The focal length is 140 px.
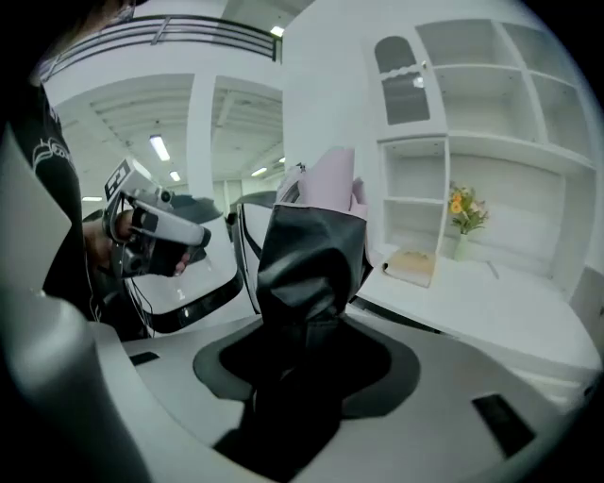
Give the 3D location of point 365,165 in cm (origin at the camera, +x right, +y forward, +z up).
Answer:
(42.1, 84.3, 51.3)

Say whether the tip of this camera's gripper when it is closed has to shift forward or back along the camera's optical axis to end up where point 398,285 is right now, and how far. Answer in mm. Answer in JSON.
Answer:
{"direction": "forward", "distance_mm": 289}

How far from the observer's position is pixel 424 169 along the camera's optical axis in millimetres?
584

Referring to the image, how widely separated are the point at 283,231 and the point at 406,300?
42.1 cm

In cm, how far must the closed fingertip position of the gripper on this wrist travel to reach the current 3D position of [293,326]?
2.5

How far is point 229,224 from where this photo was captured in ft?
3.272

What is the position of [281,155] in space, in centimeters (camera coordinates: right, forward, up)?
(-68.3, 414.9, 279.8)

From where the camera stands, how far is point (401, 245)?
791mm

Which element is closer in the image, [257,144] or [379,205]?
[379,205]

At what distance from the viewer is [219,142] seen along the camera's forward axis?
8.853 feet

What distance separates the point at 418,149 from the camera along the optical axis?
19.69 inches

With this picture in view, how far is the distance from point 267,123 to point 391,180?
2.871 metres

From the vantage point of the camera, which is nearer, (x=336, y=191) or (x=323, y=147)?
(x=336, y=191)

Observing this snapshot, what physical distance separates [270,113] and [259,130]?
2.175 ft

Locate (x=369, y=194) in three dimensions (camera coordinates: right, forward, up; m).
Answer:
(0.447, 0.880, 0.317)

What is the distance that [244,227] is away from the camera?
87.9cm

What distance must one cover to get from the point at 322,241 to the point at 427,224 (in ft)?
2.958

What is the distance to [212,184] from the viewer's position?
1133 millimetres

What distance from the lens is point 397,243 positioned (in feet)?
2.653

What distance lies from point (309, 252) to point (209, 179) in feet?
4.787

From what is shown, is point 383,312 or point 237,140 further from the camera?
point 237,140

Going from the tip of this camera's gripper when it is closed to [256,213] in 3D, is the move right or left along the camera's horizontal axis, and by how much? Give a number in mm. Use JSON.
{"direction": "left", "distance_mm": 269}

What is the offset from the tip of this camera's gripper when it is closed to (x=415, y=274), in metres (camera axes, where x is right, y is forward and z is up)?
(0.368, 0.274, -0.053)

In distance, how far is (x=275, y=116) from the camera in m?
2.108

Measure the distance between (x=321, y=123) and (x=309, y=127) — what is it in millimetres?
162

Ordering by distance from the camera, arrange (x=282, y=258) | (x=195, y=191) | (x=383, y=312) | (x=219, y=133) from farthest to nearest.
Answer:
1. (x=219, y=133)
2. (x=195, y=191)
3. (x=383, y=312)
4. (x=282, y=258)

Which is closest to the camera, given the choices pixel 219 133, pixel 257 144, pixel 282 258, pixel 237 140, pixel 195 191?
pixel 282 258
